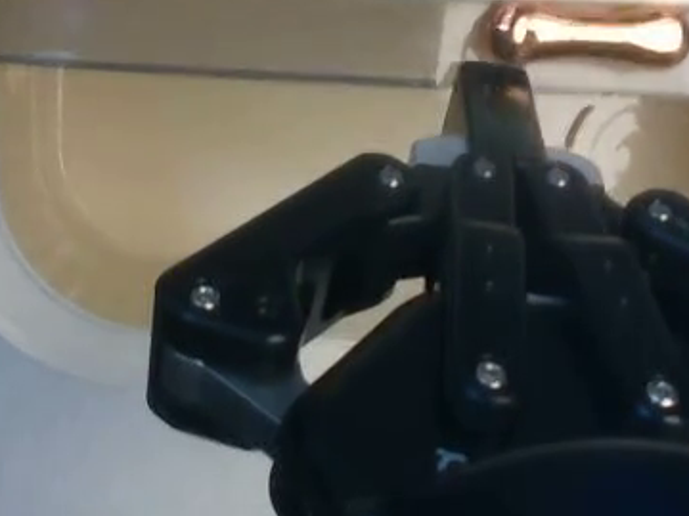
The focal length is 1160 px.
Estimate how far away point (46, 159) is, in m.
0.496
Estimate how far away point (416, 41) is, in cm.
24.7
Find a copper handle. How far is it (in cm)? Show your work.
Location: (590, 33)
Edges: (583, 57), (584, 1)
Size in the image = √((584 - 583)² + (57 - 1)²) = 56 px
Real size ≈ 1.1 cm
Distance from the camera = focal length × real size / size in the image = 1160 × 1.1 / 56 = 22.8 cm
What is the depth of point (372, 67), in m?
0.248
